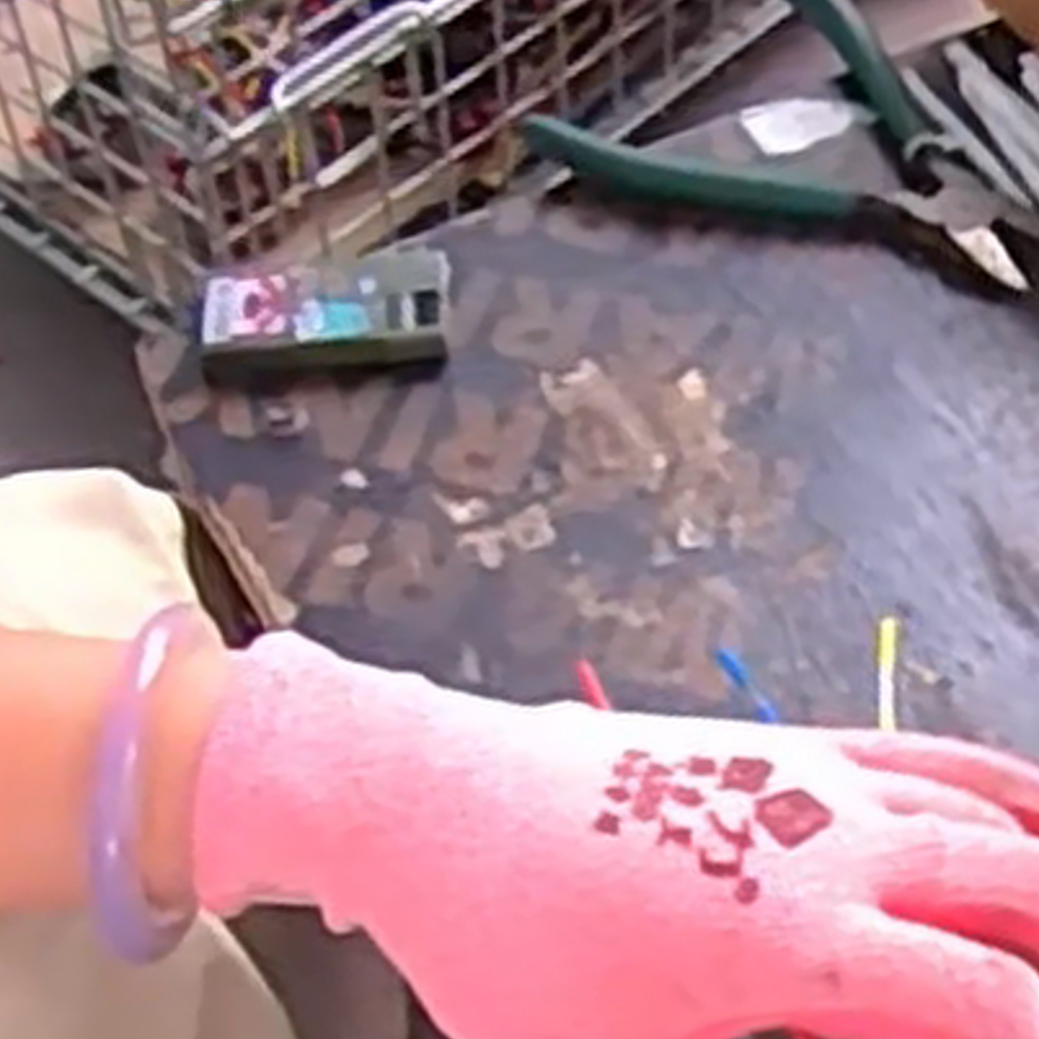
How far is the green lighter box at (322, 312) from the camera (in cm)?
56.4
